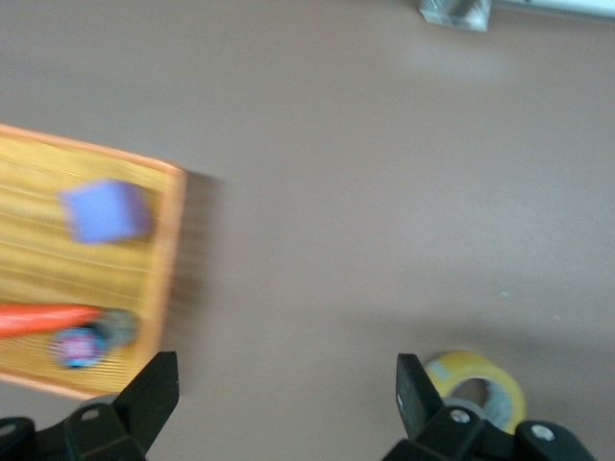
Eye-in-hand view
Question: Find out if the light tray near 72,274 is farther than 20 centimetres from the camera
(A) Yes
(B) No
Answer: A

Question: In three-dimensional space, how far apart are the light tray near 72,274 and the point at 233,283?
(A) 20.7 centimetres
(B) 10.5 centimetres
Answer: A

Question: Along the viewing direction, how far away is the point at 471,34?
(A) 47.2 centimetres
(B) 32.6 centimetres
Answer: A

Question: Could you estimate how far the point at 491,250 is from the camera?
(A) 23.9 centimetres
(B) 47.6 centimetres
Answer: B

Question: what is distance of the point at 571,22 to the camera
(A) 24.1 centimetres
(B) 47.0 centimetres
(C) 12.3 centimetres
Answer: B

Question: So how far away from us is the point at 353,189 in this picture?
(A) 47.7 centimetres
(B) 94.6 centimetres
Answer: A

